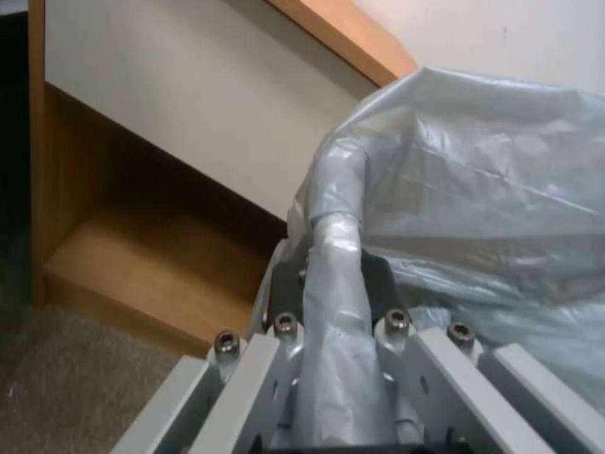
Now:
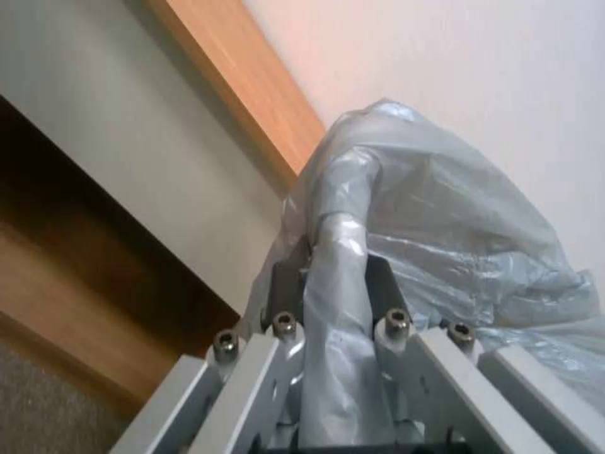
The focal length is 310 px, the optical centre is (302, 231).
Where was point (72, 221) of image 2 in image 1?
[182, 227]
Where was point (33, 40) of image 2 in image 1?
[113, 47]
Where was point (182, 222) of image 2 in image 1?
[271, 175]
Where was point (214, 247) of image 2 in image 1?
hidden
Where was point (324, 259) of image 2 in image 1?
moved
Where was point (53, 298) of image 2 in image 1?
[180, 296]
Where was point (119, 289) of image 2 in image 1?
[231, 276]
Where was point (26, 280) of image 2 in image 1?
[157, 285]
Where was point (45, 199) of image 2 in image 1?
[159, 215]
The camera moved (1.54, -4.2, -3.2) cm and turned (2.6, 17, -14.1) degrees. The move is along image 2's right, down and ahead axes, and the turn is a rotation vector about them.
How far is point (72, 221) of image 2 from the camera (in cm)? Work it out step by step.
Same point in image 1: (182, 227)
Lens distortion: small
With the camera's turn undone = (182, 227) rotated by (-2.6, -17, 14.1) degrees = (64, 194)
Disparity in y = 194 − 221 = -27 px
Pixels from centre = 194 − 231 = -37 px
Depth = (focal length × move down − pixels from centre × move ahead) / disparity = (310 × (-4.2) − (-37) × (-3.2)) / (-27) = (-1302 − 118.4) / (-27) = -1420.4 / (-27) = 52.6 cm
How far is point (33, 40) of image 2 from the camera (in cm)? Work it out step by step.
Same point in image 1: (113, 47)
Lens distortion: small, but non-square pixels can throw off triangulation
Depth by eye ≈ 26.2 cm
